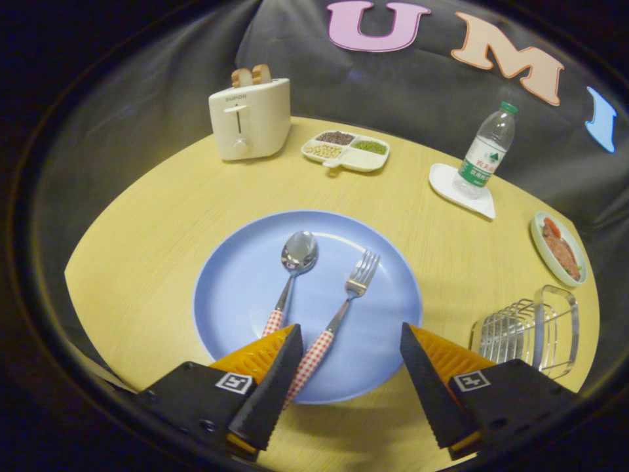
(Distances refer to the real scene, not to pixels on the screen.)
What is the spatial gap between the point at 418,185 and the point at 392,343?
29.6 centimetres

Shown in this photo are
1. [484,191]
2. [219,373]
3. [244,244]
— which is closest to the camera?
[219,373]

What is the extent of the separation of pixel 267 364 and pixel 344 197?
26.3 centimetres

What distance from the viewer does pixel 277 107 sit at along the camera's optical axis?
0.316 m

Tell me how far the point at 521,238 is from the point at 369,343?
34.6 centimetres

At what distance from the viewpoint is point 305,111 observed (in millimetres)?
606

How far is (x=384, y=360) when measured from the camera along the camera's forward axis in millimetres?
143

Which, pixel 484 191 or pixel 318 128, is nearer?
pixel 484 191

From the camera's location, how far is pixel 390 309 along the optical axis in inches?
6.96

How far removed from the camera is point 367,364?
0.144 meters

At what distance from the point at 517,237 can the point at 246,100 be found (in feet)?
1.762

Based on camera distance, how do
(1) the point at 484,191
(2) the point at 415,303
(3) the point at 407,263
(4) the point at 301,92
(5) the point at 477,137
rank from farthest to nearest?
(4) the point at 301,92 → (1) the point at 484,191 → (5) the point at 477,137 → (3) the point at 407,263 → (2) the point at 415,303

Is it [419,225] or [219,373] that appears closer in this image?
[219,373]

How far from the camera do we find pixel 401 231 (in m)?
0.260

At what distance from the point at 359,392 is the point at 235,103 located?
44.8 cm

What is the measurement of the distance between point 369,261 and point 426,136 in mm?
516

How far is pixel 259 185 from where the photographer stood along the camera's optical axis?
1.071 feet

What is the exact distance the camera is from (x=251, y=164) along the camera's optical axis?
0.372 m

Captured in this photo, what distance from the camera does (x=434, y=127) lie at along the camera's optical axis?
17.79 inches

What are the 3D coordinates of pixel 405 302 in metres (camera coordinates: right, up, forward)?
(0.081, -0.070, 0.174)

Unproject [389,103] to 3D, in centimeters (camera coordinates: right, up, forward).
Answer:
(18.4, 43.2, 46.3)

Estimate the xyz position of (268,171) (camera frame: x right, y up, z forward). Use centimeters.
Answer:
(-8.3, 12.7, 35.3)
